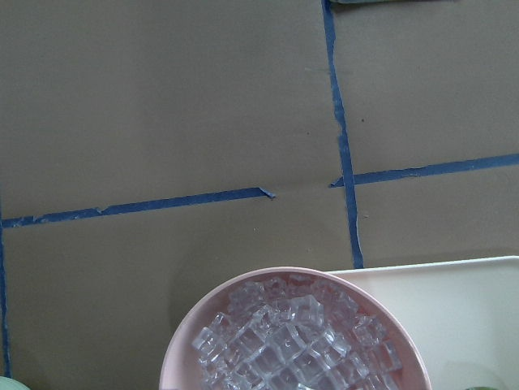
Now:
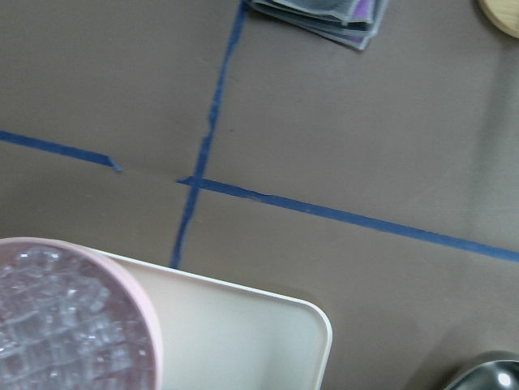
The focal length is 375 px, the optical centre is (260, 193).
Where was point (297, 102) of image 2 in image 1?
[415, 69]
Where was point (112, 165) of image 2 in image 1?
[264, 194]
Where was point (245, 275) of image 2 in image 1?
[433, 252]
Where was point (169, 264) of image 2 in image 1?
[354, 266]
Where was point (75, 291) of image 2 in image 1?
[295, 314]
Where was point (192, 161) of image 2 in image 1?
[337, 162]
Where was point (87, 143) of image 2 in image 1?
[235, 183]
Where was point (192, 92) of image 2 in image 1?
[312, 100]
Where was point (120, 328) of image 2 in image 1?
[349, 336]
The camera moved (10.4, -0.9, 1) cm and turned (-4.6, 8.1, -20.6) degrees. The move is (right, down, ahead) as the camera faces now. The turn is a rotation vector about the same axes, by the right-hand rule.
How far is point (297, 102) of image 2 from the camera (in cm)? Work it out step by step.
Same point in image 1: (415, 69)
Lens distortion: small
Corrected for the turn = (415, 69) rotated by (4.6, -8.1, 20.6) degrees = (397, 95)
Disparity in x = 397 - 297 = 100 px
Pixels from centre = 397 - 260 = 137 px
Depth = (focal length * move right - pixels from centre * move ahead) / disparity = (375 * 10.4 - 137 * 1) / 100 = (3900 - 137) / 100 = 3763 / 100 = 37.6 cm
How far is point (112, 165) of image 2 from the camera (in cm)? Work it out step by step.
Same point in image 1: (264, 194)
Lens distortion: small
Corrected for the turn = (264, 194) rotated by (4.6, -8.1, 20.6) degrees = (217, 156)
Disparity in x = 217 - 112 = 105 px
Pixels from centre = 217 - 260 = -43 px
Depth = (focal length * move right - pixels from centre * move ahead) / disparity = (375 * 10.4 - (-43) * 1) / 105 = (3900 - (-43)) / 105 = 3943 / 105 = 37.6 cm
